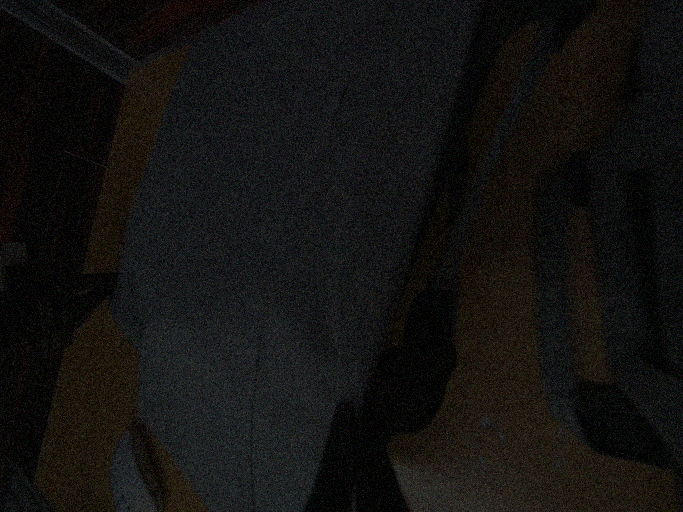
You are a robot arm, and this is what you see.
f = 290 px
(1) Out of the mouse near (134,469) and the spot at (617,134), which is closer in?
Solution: the spot at (617,134)
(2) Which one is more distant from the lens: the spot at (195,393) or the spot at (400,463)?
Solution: the spot at (400,463)
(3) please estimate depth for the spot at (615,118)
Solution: approximately 188 mm
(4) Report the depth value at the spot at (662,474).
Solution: approximately 155 mm
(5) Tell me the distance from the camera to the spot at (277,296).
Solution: approximately 119 mm
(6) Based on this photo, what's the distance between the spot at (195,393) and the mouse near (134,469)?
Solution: approximately 300 mm
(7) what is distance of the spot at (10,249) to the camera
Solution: approximately 333 mm
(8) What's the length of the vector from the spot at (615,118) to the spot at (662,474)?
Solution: approximately 198 mm
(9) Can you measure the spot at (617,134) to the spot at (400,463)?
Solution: approximately 248 mm
